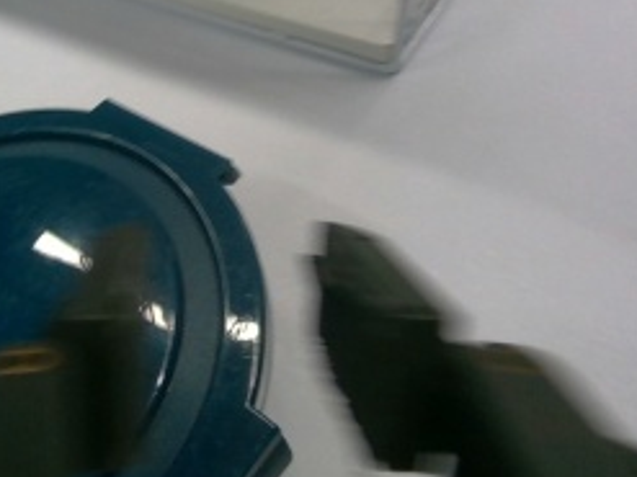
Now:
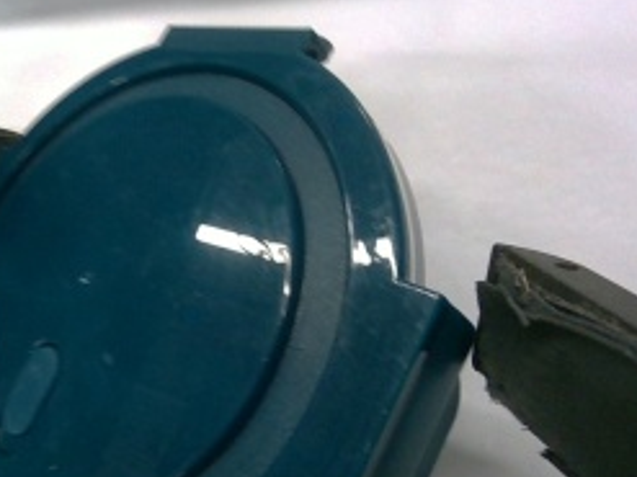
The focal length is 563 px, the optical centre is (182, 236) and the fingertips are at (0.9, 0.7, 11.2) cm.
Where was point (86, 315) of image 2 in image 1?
out of view
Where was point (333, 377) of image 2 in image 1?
[178, 474]
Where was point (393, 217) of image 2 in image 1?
[257, 345]
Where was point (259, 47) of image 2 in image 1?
[181, 154]
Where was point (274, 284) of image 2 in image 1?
[152, 367]
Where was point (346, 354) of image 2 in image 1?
[193, 457]
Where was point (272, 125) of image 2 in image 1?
[175, 227]
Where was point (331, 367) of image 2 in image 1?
[178, 465]
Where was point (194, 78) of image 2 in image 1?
[113, 156]
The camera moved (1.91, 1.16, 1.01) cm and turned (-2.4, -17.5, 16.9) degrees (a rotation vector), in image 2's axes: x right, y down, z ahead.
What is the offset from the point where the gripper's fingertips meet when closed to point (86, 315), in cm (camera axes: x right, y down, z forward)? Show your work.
In image 1: out of view, so can't triangulate
Estimated depth ≈ 13.4 cm
Right of the camera = (x − centre x) × depth ÷ focal length = (86 − 182) × 13.4 ÷ 563 = -2.3 cm
Down from the camera = (y − centre y) × depth ÷ focal length = (315 − 236) × 13.4 ÷ 563 = 1.9 cm
Offset = (right, down, depth) − fingertips = (-2.3, 1.9, 13.4) − (0.9, 0.7, 11.2) = (-3.2, 1.2, 2.2) cm
Between the fingers? no
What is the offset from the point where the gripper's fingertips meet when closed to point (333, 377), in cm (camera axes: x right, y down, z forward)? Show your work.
In image 1: (178, 474)
Lens distortion: small
Without the rotation = (178, 474) rotated by (2.4, 17.5, -16.9) degrees = (422, 426)
Disparity in x = 422 − 333 = 89 px
Pixels from centre = 422 − 182 = 240 px
Depth = (focal length × move right − pixels from centre × move ahead) ÷ disparity = (563 × 1.91 − 240 × 1.01) ÷ 89 = (1075.33 − 242.4) ÷ 89 = 832.93 ÷ 89 = 9.4 cm
Right of the camera = (x − centre x) × depth ÷ focal length = (333 − 182) × 9.4 ÷ 563 = 2.5 cm
Down from the camera = (y − centre y) × depth ÷ focal length = (377 − 236) × 9.4 ÷ 563 = 2.4 cm
Offset = (right, down, depth) − fingertips = (2.5, 2.4, 9.4) − (0.9, 0.7, 11.2) = (1.6, 1.7, -1.8) cm
Between the fingers? maybe
